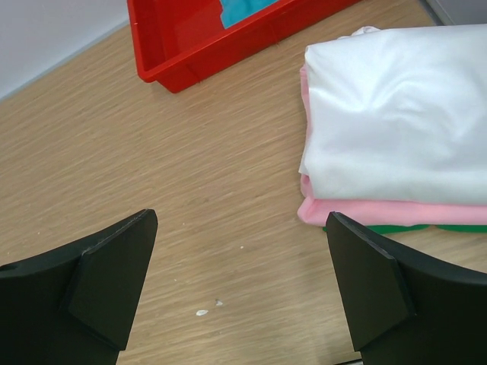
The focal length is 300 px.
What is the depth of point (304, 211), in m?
0.34
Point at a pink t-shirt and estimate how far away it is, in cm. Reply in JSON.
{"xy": [380, 211], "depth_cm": 28.8}
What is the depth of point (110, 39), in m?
0.65
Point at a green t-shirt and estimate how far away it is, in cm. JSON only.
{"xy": [456, 227], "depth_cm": 29.0}
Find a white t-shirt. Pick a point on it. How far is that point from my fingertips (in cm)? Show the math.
Where the fingertips would meet: at (239, 218), depth ~ 14.9 cm
White t-shirt: at (396, 98), depth ~ 29.4 cm
Ahead = object depth - fingertip depth = 29.4 - 14.9 = 14.5 cm
Right of the fingertips ~ 15.4 cm
Down from the fingertips ~ -10.1 cm
Total distance = sqrt(ahead**2 + right**2 + down**2) = sqrt(14.5**2 + 15.4**2 + (-10.1)**2) = 23.4 cm
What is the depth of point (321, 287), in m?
0.36
